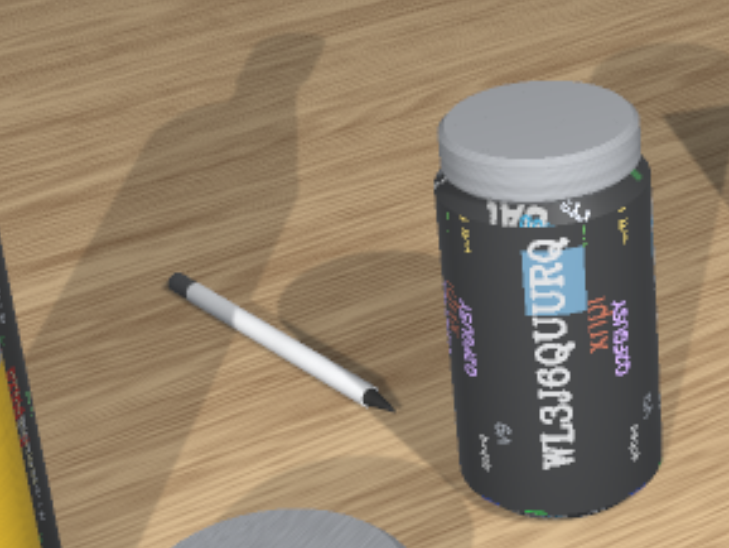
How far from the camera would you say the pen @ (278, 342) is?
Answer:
The camera is 76.8 centimeters from the pen @ (278, 342).
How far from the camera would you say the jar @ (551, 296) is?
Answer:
The camera is 61.7 centimeters from the jar @ (551, 296).
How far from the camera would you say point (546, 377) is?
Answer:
The camera is 63.1 centimeters from point (546, 377).
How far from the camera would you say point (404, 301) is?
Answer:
The camera is 79.9 centimeters from point (404, 301).
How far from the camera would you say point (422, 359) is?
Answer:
The camera is 75.9 centimeters from point (422, 359).
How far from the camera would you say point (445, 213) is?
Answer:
The camera is 62.6 centimeters from point (445, 213).
